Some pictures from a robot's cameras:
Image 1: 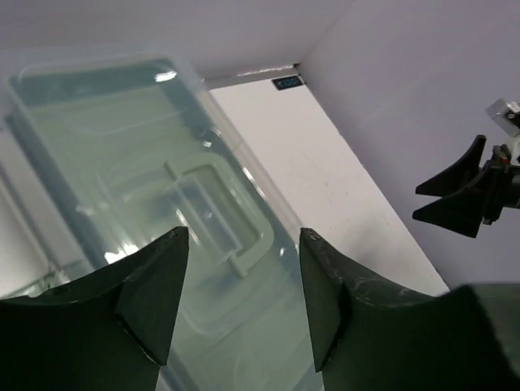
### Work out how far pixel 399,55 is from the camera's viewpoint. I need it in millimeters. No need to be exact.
725 mm.

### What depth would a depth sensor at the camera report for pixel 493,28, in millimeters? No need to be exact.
604 mm.

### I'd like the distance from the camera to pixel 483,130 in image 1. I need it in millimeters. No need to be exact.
670 mm.

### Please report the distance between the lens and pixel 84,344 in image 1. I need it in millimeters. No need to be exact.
61 mm.

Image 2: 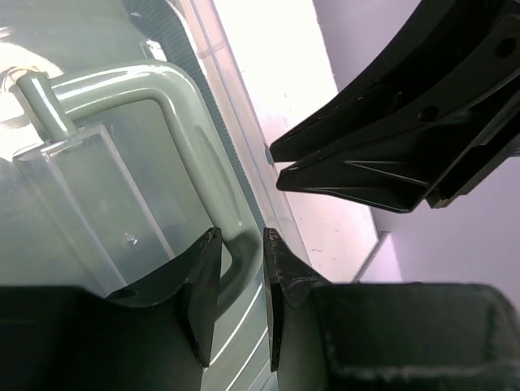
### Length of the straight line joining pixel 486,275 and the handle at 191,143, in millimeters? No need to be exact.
828 mm.

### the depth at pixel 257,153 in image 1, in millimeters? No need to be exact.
648 mm.

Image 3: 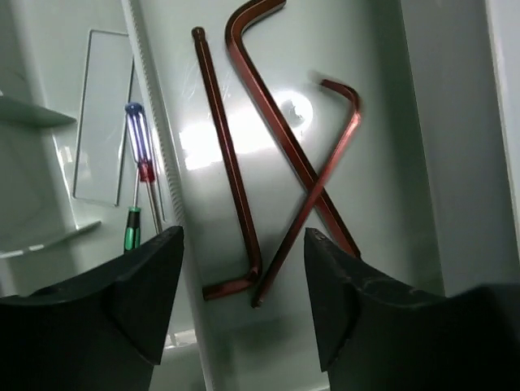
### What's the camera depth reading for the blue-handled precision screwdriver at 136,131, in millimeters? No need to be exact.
297 mm.

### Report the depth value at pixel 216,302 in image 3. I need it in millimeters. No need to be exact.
201 mm.

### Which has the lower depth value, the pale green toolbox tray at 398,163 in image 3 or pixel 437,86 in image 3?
Pixel 437,86 in image 3.

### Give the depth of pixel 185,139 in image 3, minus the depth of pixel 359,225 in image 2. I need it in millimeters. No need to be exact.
-512 mm.

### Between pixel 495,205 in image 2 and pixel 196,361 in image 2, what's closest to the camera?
Pixel 196,361 in image 2.

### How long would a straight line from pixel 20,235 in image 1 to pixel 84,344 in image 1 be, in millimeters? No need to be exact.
408 mm.

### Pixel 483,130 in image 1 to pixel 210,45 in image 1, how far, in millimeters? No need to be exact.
591 mm.

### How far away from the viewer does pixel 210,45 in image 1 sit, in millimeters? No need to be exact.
595 mm.

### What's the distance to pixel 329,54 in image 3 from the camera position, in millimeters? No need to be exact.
193 mm.

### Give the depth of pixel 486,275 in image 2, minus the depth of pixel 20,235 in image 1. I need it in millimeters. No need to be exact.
335 mm.

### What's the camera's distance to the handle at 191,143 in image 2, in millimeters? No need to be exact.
137 mm.

